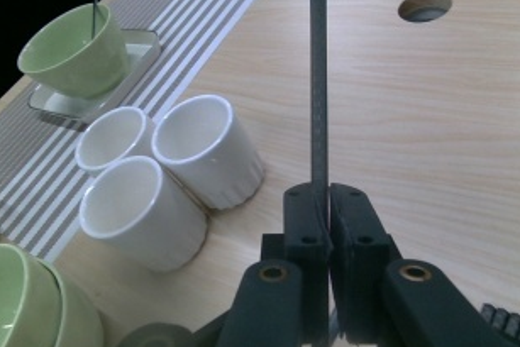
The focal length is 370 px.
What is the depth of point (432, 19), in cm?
35.1
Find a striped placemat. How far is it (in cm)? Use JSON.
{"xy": [14, 173], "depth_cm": 42.2}
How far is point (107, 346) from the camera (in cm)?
26.4
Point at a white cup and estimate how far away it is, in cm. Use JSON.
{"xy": [199, 158], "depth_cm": 23.8}
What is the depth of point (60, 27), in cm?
45.5
